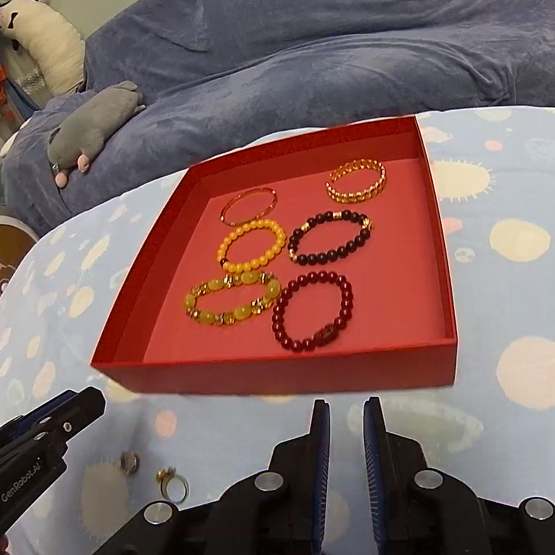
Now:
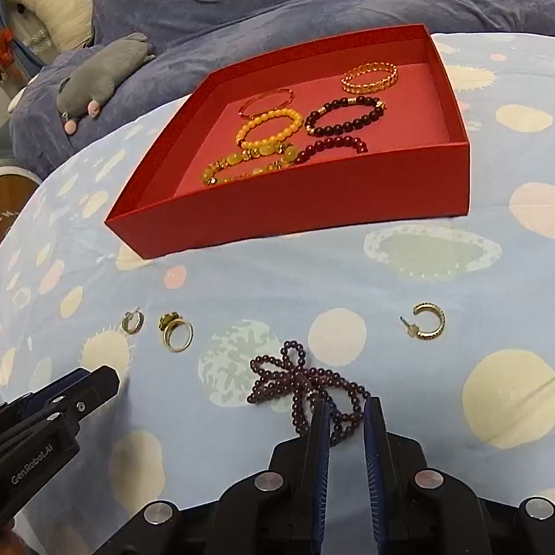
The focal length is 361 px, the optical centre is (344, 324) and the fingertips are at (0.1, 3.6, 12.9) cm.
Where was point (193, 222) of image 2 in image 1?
[178, 376]
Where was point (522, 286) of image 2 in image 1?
[500, 467]
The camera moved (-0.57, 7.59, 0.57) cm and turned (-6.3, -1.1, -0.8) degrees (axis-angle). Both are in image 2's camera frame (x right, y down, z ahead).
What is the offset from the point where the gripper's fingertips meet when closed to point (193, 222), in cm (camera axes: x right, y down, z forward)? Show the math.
Match in image 1: (178, 376)
Lens distortion: too large to triangulate
Depth by eye ≈ 21.0 cm
Right of the camera ≈ -9.7 cm
Down from the camera ≈ -6.5 cm
From the fingertips = (right, down, depth) - fingertips = (-9.7, -6.5, 21.0) - (0.1, 3.6, 12.9) = (-9.8, -10.1, 8.1) cm
Would the fingertips close on that exact spot? no
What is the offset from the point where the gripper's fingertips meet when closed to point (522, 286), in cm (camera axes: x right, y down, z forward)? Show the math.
Match in image 1: (500, 467)
Lens distortion: too large to triangulate
Depth by eye ≈ 16.3 cm
Right of the camera ≈ 8.9 cm
Down from the camera ≈ -1.9 cm
From the fingertips = (right, down, depth) - fingertips = (8.9, -1.9, 16.3) - (0.1, 3.6, 12.9) = (8.8, -5.5, 3.4) cm
Would the fingertips close on that exact spot? no
